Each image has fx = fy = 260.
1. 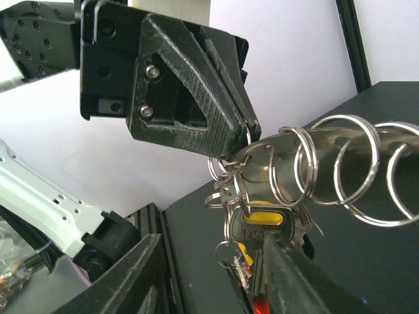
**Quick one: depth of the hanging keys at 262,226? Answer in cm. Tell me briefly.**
Depth: 10.1 cm.

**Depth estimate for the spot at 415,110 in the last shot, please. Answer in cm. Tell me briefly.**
Looks like 53.2 cm.

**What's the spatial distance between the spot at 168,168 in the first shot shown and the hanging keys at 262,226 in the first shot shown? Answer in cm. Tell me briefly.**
My estimate is 62.1 cm.

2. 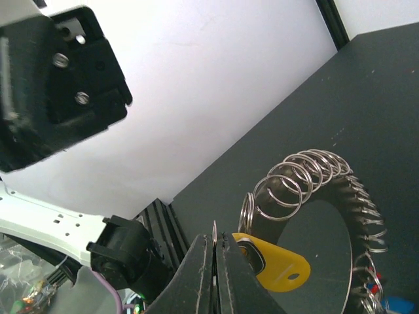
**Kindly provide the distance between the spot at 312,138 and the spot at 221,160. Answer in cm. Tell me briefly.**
approx 24.3 cm

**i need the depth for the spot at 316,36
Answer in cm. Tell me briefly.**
Approximately 74.7 cm.

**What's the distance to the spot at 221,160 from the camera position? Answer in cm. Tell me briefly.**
Maybe 67.0 cm.

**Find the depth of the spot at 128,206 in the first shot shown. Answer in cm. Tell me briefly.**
Estimated at 71.2 cm.

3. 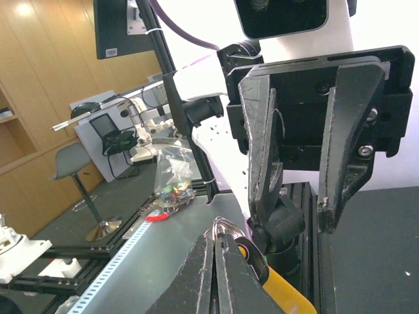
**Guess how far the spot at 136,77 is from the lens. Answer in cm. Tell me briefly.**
About 414.8 cm.

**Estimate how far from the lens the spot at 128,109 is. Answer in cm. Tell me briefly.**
84.2 cm from the camera.

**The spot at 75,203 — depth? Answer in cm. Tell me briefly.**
Maybe 341.5 cm.

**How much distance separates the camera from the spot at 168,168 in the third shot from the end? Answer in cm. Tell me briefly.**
The depth is 70.9 cm.

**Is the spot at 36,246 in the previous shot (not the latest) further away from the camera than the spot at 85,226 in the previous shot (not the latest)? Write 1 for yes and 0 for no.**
1

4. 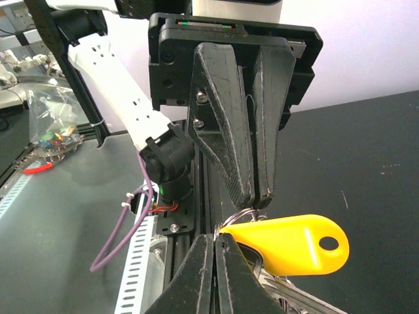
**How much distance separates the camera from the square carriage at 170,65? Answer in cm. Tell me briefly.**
The depth is 14.0 cm.

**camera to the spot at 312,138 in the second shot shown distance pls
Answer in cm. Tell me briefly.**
50.2 cm from the camera.

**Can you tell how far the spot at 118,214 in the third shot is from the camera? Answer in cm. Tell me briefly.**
274.1 cm or so.

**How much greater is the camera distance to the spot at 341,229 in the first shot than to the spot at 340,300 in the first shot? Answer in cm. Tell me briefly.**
Depth difference is 31.0 cm.

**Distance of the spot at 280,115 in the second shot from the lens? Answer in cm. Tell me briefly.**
It's roughly 65.4 cm from the lens.

